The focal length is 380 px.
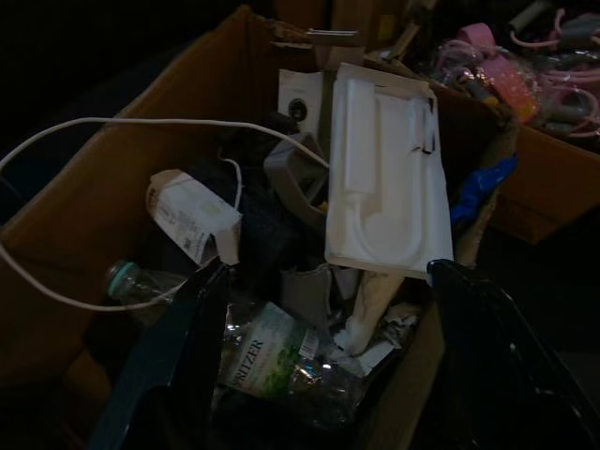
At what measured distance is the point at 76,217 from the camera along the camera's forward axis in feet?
0.999

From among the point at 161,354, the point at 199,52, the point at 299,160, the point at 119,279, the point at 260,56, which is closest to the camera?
the point at 161,354

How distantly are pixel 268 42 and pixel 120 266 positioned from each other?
10.77 inches

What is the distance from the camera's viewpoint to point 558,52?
0.711 metres

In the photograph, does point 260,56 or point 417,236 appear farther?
point 260,56

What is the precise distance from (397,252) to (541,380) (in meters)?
0.226

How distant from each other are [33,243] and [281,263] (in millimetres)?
184

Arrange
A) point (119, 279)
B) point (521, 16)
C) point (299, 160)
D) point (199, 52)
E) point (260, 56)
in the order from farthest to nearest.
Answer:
1. point (521, 16)
2. point (260, 56)
3. point (199, 52)
4. point (299, 160)
5. point (119, 279)

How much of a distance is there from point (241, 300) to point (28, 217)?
162mm

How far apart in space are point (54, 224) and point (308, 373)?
0.221 metres

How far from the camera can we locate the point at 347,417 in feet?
0.907

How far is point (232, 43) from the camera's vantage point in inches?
15.39

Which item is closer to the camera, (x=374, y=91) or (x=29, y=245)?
(x=29, y=245)

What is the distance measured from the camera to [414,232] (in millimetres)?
303

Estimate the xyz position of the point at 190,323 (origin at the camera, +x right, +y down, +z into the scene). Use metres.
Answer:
(-0.023, 0.020, 0.078)

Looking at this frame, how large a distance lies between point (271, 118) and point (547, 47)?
62.0cm

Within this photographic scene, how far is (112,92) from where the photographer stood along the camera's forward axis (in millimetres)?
344

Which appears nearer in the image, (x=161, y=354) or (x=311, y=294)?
(x=161, y=354)

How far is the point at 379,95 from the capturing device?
1.111 ft

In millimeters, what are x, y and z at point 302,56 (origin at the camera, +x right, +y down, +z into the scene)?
(-2, -173, 394)

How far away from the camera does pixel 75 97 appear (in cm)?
33.2

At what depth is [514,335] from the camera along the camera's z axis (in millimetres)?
74

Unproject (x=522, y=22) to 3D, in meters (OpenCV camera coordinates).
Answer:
(0.417, -0.384, 0.729)
